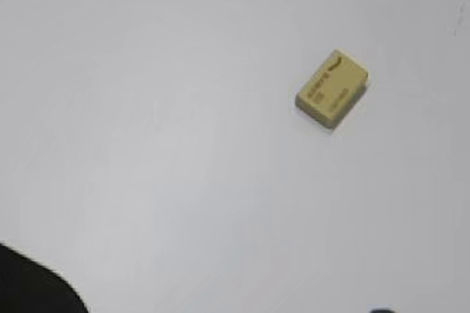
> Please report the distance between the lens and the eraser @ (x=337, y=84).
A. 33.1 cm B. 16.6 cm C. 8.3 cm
A. 33.1 cm
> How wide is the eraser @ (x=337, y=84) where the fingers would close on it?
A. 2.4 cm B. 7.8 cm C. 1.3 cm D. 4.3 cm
A. 2.4 cm
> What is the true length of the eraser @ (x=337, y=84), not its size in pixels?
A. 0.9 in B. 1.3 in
B. 1.3 in
